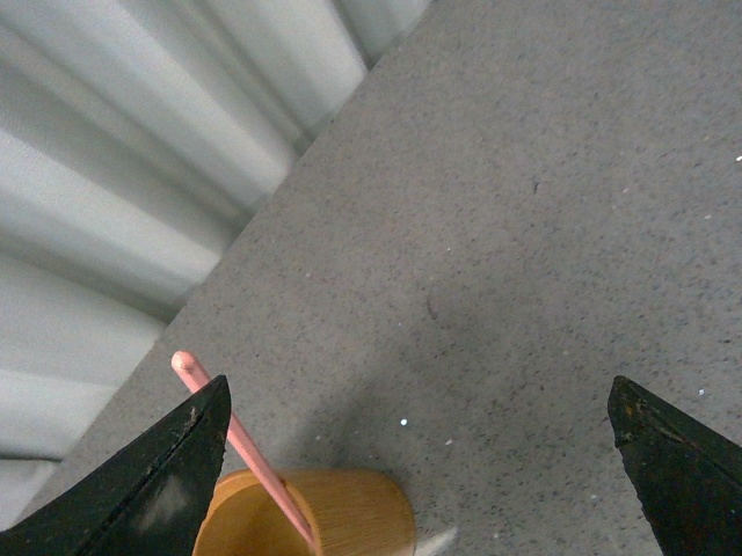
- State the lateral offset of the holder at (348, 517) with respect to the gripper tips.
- Left 2.0 cm.
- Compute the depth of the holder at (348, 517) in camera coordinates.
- About 23.3 cm.
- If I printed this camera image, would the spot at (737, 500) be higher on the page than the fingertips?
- No.
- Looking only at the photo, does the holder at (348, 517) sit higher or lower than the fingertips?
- Lower.
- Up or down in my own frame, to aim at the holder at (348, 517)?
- Down.
